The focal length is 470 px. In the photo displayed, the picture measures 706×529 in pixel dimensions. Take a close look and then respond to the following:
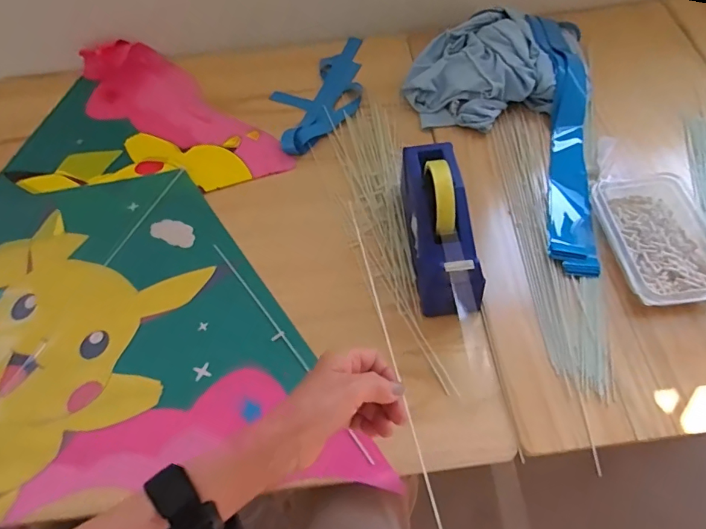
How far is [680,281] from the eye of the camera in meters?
0.53

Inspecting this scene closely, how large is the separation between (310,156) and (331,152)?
3.2 cm

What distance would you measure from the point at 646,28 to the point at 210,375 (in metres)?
0.92

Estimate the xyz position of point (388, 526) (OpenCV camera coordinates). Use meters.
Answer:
(0.035, 0.256, 0.456)

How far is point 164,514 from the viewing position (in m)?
0.30

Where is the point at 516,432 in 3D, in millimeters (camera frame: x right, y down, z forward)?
(173, 178, 489)

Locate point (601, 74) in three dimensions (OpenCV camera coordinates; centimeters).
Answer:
(42.6, -32.5, 78.7)

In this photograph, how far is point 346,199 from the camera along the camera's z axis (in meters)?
0.68

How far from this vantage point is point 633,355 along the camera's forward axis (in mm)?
514

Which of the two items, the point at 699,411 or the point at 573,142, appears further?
the point at 573,142

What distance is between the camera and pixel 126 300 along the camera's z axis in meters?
0.61

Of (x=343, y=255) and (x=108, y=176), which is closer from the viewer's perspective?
(x=343, y=255)

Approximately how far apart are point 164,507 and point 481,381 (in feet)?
1.14

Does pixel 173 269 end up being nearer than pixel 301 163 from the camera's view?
Yes

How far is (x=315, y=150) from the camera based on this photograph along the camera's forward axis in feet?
2.42

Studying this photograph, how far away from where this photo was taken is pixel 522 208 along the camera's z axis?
634mm

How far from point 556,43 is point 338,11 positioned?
58.6cm

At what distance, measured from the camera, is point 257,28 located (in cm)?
107.1

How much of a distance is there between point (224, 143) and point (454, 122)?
369 millimetres

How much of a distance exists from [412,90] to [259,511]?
0.81 metres

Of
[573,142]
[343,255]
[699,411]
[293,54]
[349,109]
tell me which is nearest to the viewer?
[699,411]

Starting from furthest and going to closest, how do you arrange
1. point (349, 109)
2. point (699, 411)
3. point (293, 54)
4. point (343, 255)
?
point (293, 54) → point (349, 109) → point (343, 255) → point (699, 411)

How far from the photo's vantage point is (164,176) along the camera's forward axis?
732 mm
